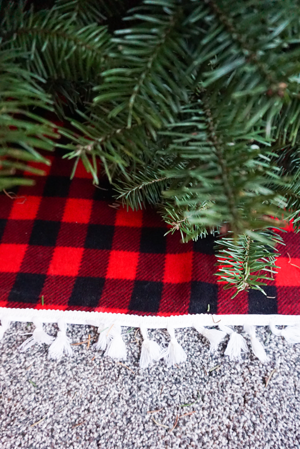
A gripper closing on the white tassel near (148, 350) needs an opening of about 2 centimetres.
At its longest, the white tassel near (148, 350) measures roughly 4 centimetres.
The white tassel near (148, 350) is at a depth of 39 centimetres.
